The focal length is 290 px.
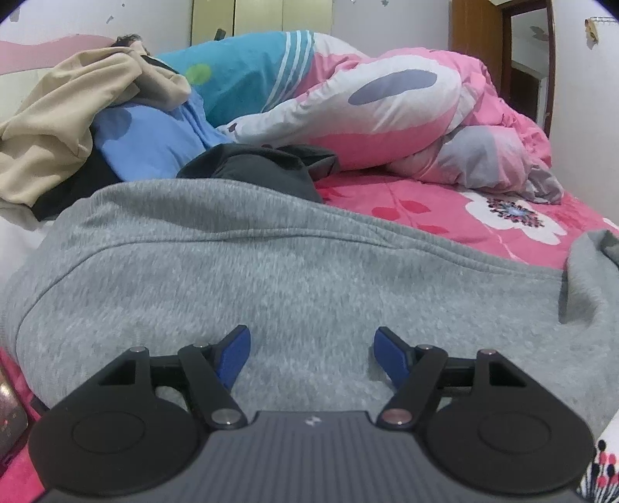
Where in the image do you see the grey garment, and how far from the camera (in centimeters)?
(271, 271), 17.3 centimeters

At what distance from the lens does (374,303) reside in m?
0.172

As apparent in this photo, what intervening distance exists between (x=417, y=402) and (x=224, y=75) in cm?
57.4

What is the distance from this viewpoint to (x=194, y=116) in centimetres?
41.1

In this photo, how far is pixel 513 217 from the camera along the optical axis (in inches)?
16.52

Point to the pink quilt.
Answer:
(406, 116)

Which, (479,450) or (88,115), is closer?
(479,450)

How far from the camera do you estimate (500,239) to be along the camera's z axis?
0.345 m

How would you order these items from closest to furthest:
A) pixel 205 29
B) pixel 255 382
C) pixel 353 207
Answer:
pixel 255 382
pixel 353 207
pixel 205 29

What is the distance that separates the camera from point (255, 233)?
193mm

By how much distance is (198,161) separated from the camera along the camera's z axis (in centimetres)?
30.2

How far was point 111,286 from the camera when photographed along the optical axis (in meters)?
0.138

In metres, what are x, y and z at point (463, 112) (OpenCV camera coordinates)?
(0.320, -0.318, 0.482)

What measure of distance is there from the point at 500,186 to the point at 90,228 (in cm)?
64.0

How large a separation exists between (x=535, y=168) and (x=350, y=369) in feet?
2.276

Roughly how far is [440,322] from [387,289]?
0.133 feet

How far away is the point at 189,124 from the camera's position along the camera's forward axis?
391 millimetres

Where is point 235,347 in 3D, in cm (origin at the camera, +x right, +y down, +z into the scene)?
(-3.1, 3.4, 11.5)
